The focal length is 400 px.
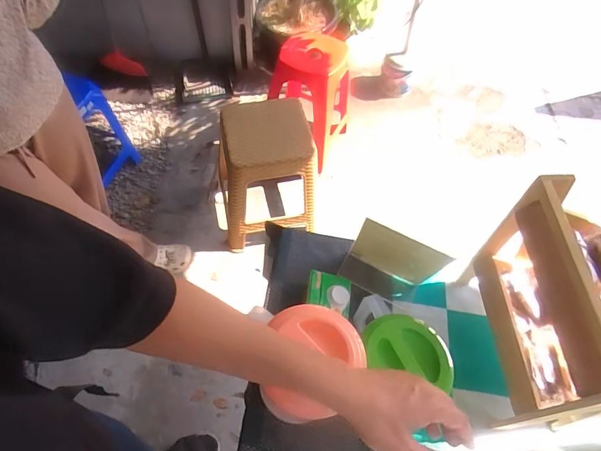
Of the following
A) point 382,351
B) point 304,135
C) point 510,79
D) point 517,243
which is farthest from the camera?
point 510,79

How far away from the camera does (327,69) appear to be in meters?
1.451

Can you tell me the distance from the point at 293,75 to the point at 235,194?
0.532 m

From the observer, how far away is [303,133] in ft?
3.971

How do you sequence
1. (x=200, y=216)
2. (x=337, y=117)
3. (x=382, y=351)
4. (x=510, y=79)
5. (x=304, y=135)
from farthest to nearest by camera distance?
(x=510, y=79) → (x=337, y=117) → (x=200, y=216) → (x=304, y=135) → (x=382, y=351)

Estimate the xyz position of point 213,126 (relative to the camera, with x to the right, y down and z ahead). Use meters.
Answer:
(-0.401, -0.453, 1.813)

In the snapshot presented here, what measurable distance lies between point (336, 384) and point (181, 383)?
41.17 inches

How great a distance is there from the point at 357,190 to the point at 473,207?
49.4 cm

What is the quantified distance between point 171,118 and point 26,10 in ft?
3.718

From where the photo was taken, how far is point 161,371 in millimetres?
1279

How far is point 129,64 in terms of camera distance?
1.816 metres

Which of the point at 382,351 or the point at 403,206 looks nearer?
the point at 382,351

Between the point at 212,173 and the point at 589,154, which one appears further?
the point at 589,154

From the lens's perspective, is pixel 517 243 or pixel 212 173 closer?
pixel 517 243

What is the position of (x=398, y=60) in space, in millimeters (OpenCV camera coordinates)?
(422, -716, 1783)

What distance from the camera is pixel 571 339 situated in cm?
49.0

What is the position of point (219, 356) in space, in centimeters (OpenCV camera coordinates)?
(-7.8, 12.6, 38.2)

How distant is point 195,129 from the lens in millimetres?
1850

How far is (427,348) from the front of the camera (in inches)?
23.54

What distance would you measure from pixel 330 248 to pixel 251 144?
1.760 ft

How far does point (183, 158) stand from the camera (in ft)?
5.742

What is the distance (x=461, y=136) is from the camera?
1851 millimetres

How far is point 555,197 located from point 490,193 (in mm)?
1350
